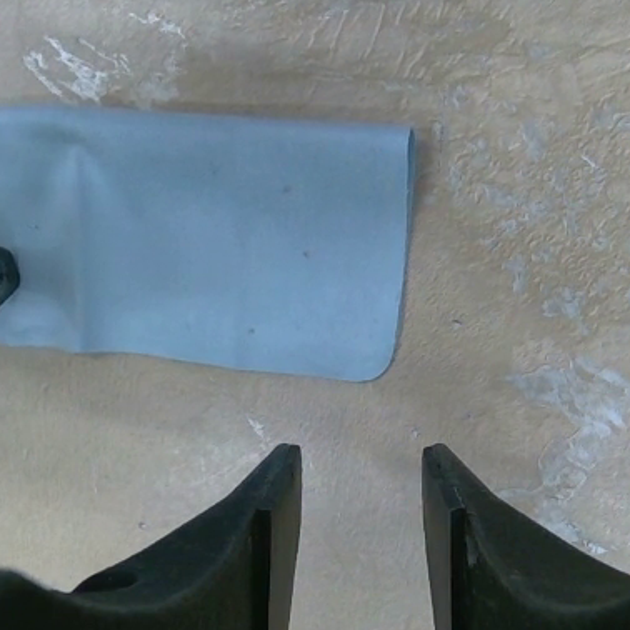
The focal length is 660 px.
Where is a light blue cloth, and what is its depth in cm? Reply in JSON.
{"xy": [230, 242], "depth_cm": 17.4}
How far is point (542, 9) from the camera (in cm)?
14.8
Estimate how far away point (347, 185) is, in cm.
16.0
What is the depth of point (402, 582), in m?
0.190
